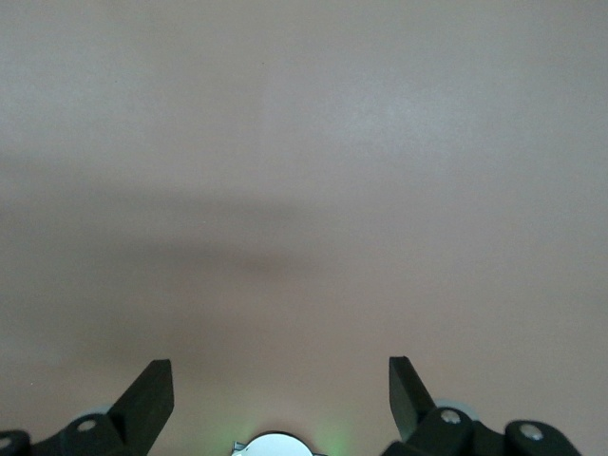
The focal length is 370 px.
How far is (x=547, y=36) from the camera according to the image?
54.9 cm

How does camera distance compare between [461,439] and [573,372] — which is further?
[573,372]

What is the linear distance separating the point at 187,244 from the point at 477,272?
509 millimetres

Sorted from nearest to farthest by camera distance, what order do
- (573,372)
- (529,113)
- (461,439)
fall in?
1. (461,439)
2. (529,113)
3. (573,372)

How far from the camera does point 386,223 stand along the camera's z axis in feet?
2.050

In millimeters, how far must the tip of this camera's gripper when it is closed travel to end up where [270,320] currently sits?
520

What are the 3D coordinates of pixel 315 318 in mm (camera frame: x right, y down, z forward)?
(17, 161, 665)

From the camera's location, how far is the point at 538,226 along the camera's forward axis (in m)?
0.609

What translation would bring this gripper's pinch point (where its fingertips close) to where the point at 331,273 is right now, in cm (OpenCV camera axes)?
(5.4, 1.7, 48.3)

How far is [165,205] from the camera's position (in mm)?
639

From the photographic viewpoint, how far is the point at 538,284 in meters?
0.628

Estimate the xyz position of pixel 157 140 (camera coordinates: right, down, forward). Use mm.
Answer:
(-251, -151, 616)

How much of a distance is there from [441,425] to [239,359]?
63.6cm

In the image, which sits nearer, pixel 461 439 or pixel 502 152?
pixel 461 439

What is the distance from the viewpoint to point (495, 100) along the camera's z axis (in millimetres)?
573

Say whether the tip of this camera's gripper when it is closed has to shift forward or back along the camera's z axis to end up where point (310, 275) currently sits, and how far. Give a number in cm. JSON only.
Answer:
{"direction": "forward", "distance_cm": 48.6}

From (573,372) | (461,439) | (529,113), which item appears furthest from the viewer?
(573,372)

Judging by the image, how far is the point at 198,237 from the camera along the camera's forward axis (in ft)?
2.124

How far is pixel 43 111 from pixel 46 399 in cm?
55.1

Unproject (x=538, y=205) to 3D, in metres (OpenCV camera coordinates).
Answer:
(0.383, -0.039, 0.603)

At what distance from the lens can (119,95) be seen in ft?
1.987

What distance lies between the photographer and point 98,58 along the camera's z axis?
0.596 metres

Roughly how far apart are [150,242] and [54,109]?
273mm

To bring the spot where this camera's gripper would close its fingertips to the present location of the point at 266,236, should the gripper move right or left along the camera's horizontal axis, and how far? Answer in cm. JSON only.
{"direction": "left", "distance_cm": 5.9}

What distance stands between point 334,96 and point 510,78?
0.894ft

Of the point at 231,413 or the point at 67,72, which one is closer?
the point at 67,72

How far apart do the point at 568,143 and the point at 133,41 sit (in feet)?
2.347
